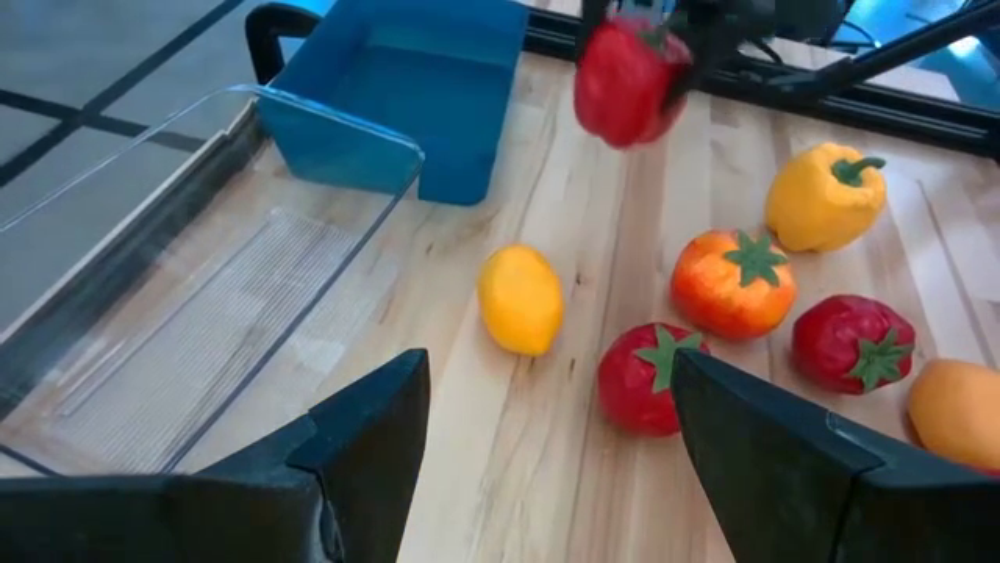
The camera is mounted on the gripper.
Question: Sweeping a sheet leftward across the whole view, which ends up covered first: the yellow pepper located at <828, 188> or the yellow lemon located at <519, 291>?
Answer: The yellow pepper.

Question: Does the right half of the photo contain less or more of the orange located at <953, 405> than the left half?
Answer: More.

Question: If the yellow lemon is towed to the left on screen, is it being pulled toward the orange located at <953, 405>?
Answer: No.

Question: Which of the orange located at <953, 405> or the yellow lemon would a wiper moving upward from the image's bottom border reach sooner?
Answer: The orange.

Question: If you cropped rows off the bottom of the photo one at a time, which of the yellow pepper located at <828, 188> or the orange located at <953, 405> would disappear first?
Answer: The orange.

